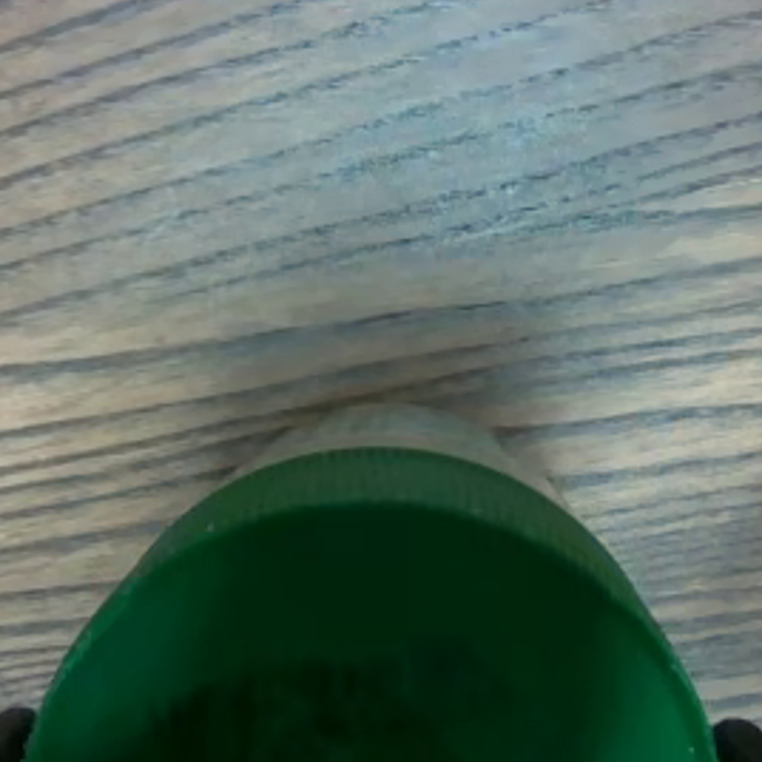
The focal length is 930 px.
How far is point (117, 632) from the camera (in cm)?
7.4
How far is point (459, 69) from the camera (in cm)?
15.8
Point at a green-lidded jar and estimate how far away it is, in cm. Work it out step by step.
Location: (373, 746)
Edge pixels: (58, 673), (683, 673)
Size in the image = 683 - 58 = 625 px
Physical size ≈ 5.1 cm
Distance from the camera = focal length · physical size / size in the image = 930 · 5.1 / 625 = 7.6 cm
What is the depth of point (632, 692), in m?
0.075
